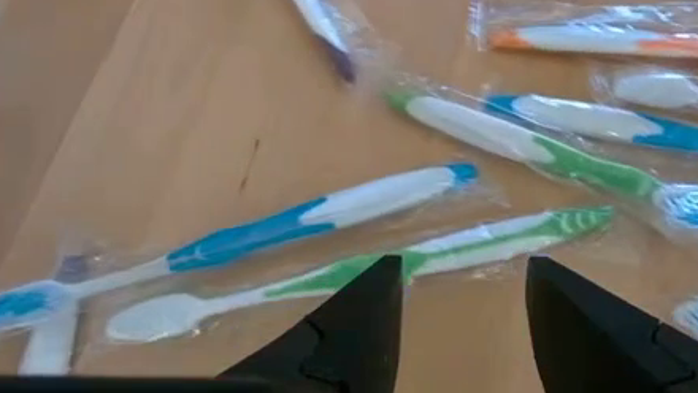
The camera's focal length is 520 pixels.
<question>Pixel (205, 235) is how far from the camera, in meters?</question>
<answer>0.204 meters</answer>
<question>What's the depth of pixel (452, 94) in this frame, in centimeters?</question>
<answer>20.8 centimeters</answer>
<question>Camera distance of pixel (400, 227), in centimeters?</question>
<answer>19.8 centimeters</answer>
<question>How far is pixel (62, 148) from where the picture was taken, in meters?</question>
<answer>0.217 meters</answer>
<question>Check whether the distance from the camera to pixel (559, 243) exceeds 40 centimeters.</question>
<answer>no</answer>
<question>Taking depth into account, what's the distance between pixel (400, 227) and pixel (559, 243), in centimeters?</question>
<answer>6.1 centimeters</answer>
